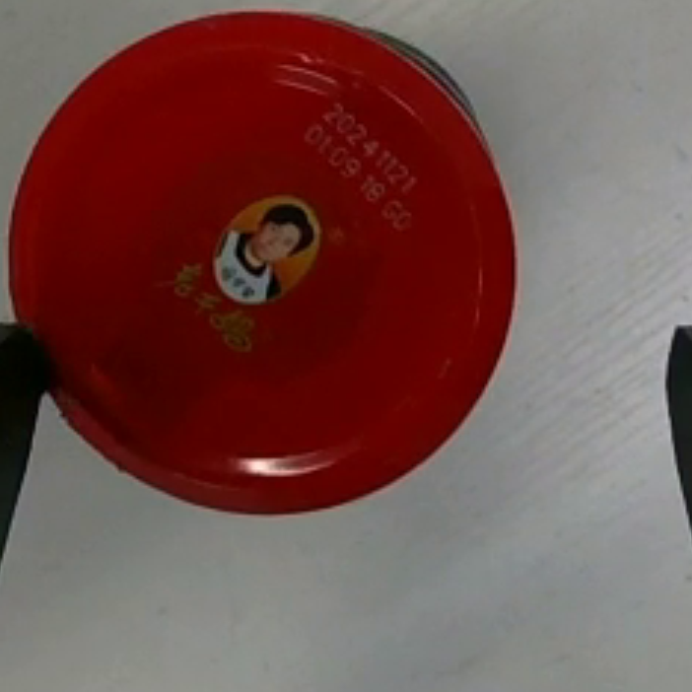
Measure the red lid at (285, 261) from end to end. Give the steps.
Real size ≈ 6.4 cm
Edge pixels: (13, 261), (513, 261)
Apparent size = 513 − 13 = 500 px
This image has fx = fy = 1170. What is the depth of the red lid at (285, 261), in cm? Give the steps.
Depth = focal length × real size ÷ apparent size = 1170 × 6.4 ÷ 500 = 15.0 cm
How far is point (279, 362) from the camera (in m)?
0.150
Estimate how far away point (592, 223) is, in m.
0.280
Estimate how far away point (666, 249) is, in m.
0.280
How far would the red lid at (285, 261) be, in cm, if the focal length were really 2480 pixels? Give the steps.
Depth = focal length × real size ÷ apparent size = 2480 × 6.4 ÷ 500 = 31.7 cm
